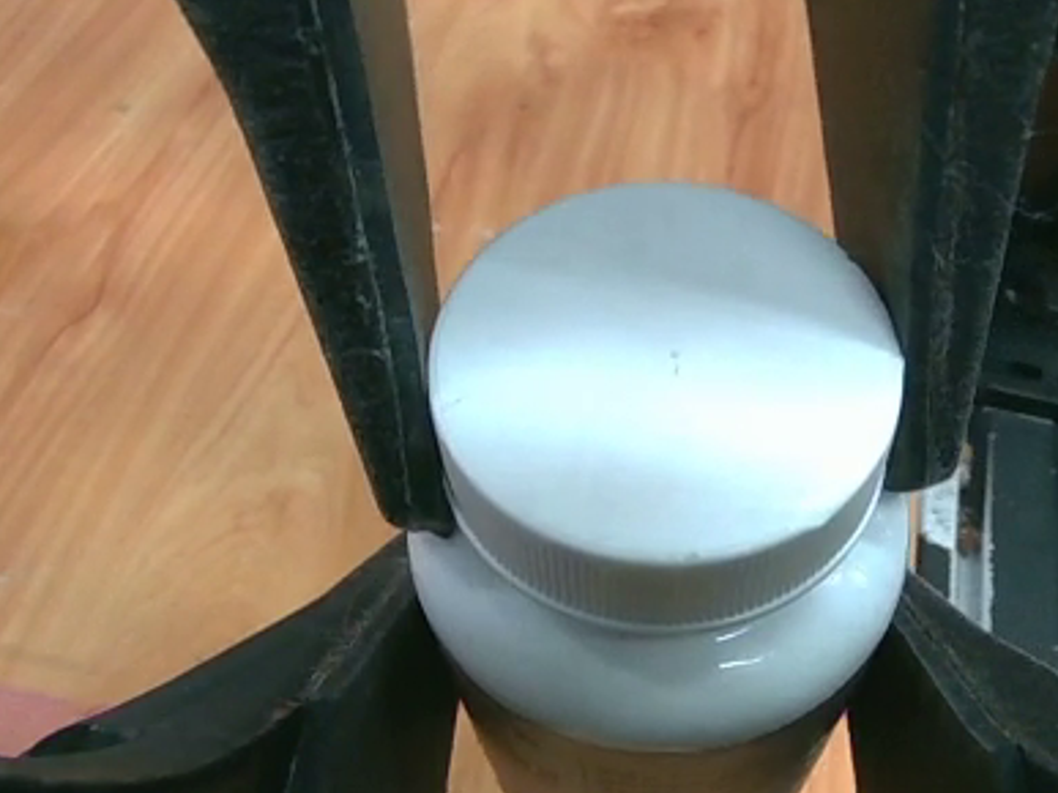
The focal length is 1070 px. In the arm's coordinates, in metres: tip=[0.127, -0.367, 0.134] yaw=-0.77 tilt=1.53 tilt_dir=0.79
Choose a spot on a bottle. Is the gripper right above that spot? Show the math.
Bottle: pixel (649, 712)
Spot straight below the gripper: (659, 555)
Offset right in the picture ≈ -0.003 m
Offset up in the picture ≈ -0.041 m
Picture right, in the arm's axes = (cos(yaw), sin(yaw)) = (cos(-0.77), sin(-0.77)) = (0.718, -0.696)
Picture up, in the arm's axes = (-sin(yaw), cos(yaw)) = (0.696, 0.718)
Move = offset right * picture right + offset up * picture up = -0.003 * (0.718, -0.696) + (-0.041) * (0.696, 0.718) = (-0.031, -0.027) m
New position = tip + move = (0.127, -0.367) + (-0.031, -0.027) = (0.096, -0.394) m
Length of the move = sqrt((-0.031)^2 + (-0.027)^2) = 0.041 m
Lined up (within 0.02 m)? 0.041 >= 0.02, so no
